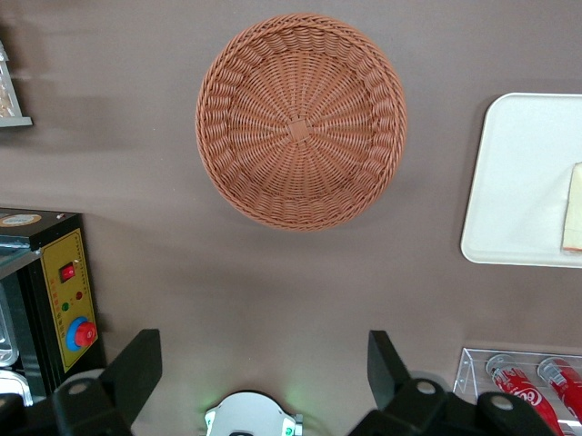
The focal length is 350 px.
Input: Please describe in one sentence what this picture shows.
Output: The picture shows a round woven basket on a plain greyish surface, with a white tray at the right, a black device with a yellow control panel at the left, red cans in a clear container at the lower right, and dark gripper parts along the bottom edge.
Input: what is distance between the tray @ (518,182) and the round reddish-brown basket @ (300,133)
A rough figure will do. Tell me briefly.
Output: As the crow flies, the tray @ (518,182) to the round reddish-brown basket @ (300,133) is 35 cm.
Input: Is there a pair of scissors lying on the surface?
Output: No, there is not.
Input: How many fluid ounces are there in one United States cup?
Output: Eight fluid ounces.
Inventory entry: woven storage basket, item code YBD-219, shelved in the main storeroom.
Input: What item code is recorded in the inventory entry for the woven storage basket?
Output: The recorded item code is YBD-219.
